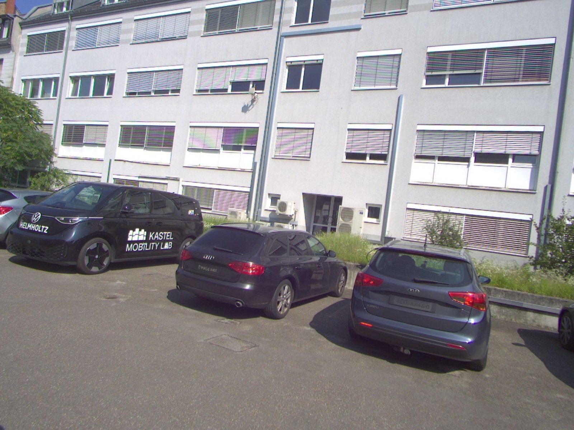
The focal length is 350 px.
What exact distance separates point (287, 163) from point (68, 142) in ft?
52.0

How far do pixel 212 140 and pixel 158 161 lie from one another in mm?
3814

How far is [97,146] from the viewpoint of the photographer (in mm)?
22106

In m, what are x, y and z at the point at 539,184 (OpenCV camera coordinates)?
(8.89, -1.03, 12.47)

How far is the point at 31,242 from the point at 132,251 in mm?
1893

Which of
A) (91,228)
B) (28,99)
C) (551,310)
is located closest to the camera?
(91,228)

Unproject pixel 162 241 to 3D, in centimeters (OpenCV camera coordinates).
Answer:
(-311, 65, 886)

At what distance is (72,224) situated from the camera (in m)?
6.81

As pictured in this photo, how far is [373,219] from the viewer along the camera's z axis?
14.9 meters

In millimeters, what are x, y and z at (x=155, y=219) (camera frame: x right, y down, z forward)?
(-3158, 99, 8501)

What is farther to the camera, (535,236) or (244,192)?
(244,192)

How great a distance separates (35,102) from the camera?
24.8 metres

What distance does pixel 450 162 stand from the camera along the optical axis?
16.9 metres

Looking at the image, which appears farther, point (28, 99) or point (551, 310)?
point (28, 99)

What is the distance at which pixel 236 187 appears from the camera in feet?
57.8

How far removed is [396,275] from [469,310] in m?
0.88

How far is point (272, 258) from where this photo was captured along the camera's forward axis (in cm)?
542

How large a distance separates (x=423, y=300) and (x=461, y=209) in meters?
10.6

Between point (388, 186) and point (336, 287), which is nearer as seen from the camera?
point (336, 287)

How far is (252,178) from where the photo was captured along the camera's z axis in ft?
56.5

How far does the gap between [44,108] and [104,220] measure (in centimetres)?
2247

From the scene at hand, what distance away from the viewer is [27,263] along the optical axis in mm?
7380

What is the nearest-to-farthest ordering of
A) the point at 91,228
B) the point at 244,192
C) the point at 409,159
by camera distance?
the point at 91,228 < the point at 409,159 < the point at 244,192
